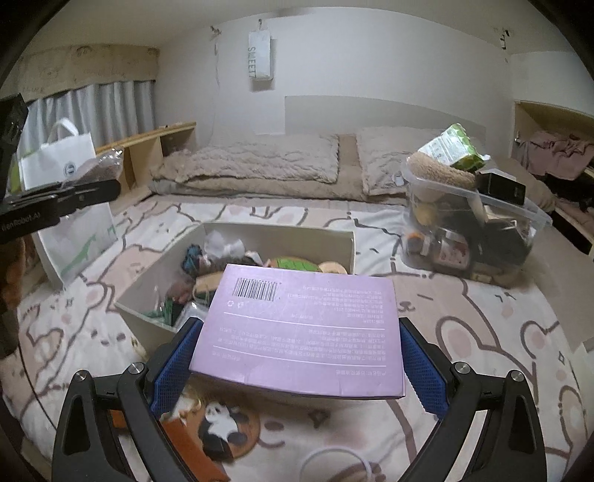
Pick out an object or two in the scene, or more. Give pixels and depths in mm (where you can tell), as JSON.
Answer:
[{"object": "clear plastic storage tub", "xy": [482, 237]}, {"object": "cartoon-animal bedspread", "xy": [482, 326], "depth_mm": 304}, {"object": "cream container", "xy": [237, 237], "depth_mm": 437}, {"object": "lilac box", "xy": [303, 329], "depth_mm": 99}]

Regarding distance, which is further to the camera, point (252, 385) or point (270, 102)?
point (270, 102)

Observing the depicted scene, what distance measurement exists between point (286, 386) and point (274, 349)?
0.059 feet

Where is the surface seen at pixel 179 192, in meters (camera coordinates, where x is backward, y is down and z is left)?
(-0.869, -0.268, 0.518)

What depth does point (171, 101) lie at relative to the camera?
1.04 metres

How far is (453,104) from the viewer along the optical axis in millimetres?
820

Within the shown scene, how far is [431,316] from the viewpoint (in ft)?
1.14

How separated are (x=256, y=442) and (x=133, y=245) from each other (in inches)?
24.50

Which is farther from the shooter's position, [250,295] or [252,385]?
[250,295]

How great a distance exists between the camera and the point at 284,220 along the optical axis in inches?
25.77

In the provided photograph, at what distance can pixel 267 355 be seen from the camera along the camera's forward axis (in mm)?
91

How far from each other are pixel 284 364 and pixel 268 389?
0.044 feet

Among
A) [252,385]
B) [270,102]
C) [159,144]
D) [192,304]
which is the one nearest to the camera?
[252,385]

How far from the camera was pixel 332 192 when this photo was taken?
2.608 feet

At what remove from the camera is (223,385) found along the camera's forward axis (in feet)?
0.84

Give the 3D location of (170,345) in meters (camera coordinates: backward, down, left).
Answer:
(-0.080, 0.038, 0.054)

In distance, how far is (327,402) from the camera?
0.24 meters

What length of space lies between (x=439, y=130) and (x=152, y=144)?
1.41 metres
